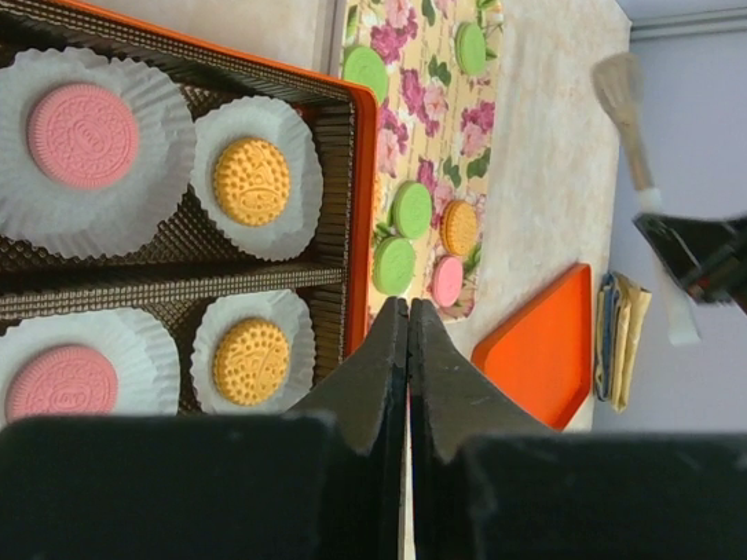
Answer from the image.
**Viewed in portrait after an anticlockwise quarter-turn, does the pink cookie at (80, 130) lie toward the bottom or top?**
bottom

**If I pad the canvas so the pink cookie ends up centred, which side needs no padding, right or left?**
right

